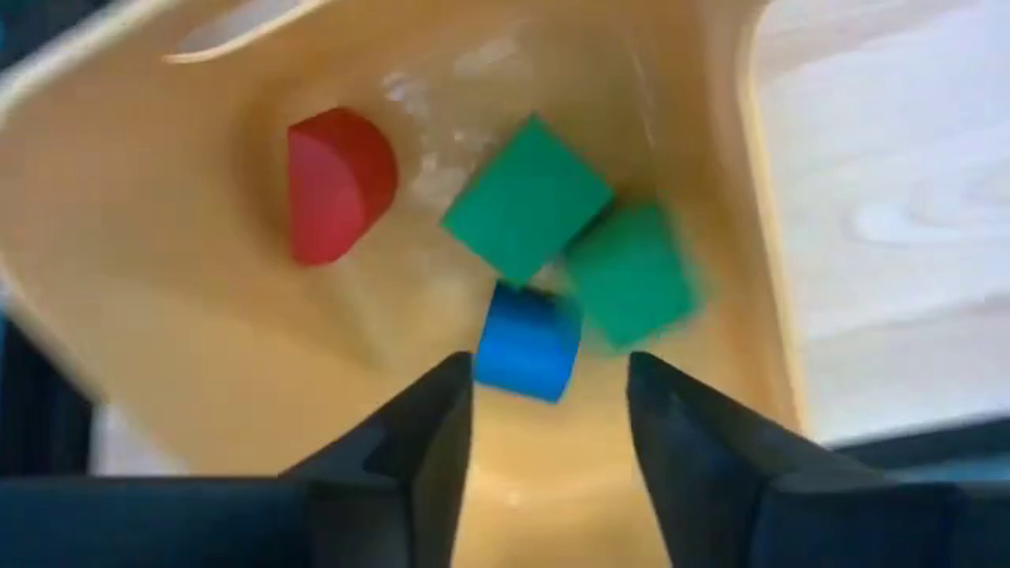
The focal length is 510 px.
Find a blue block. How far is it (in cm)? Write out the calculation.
Pixel: (529, 343)
Opposite edges: (516, 394), (542, 293)
Apparent size = √((542 − 516)² + (394 − 293)²) = 104 px
Actual size ≈ 3.1 cm
Depth = focal length × actual size / apparent size = 510 × 3.1 / 104 = 15.2 cm
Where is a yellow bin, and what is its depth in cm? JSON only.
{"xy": [191, 379], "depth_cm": 12.6}
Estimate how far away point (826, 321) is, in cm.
17.5
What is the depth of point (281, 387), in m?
0.147
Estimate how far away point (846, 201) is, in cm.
15.3
